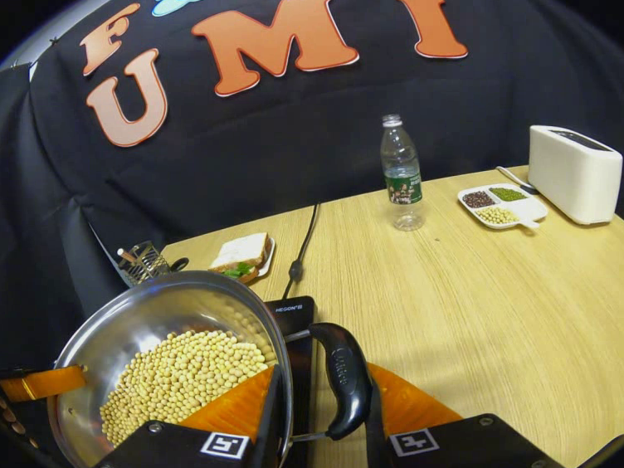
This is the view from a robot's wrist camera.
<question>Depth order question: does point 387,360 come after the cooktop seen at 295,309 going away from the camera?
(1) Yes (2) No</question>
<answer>2</answer>
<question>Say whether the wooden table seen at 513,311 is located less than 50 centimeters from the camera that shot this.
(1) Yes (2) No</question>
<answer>1</answer>
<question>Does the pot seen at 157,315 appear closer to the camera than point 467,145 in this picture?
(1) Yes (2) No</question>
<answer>1</answer>
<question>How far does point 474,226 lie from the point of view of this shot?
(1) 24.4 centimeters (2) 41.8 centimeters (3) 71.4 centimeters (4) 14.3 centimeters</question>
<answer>2</answer>
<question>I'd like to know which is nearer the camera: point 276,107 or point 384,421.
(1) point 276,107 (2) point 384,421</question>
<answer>2</answer>
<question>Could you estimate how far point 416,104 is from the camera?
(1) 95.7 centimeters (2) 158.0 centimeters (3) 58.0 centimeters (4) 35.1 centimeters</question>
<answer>3</answer>
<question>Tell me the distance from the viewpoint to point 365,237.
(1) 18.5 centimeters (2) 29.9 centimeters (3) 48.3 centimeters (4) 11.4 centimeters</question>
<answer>3</answer>
